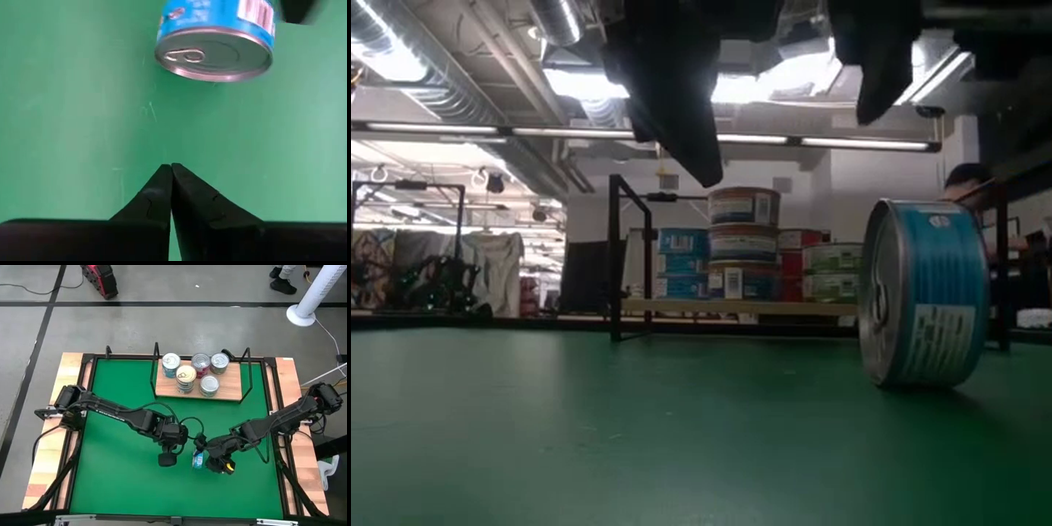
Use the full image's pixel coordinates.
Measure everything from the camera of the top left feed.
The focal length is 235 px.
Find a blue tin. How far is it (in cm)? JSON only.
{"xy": [215, 36], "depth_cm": 13.6}
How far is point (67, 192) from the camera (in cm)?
21.0
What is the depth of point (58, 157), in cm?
21.0
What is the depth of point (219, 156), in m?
0.221
